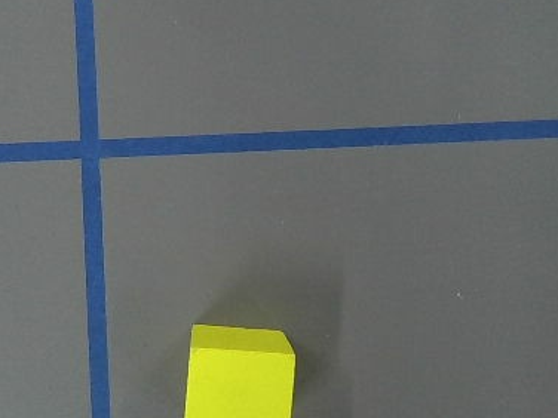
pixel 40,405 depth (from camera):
36cm
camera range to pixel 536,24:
38cm
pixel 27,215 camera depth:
36cm
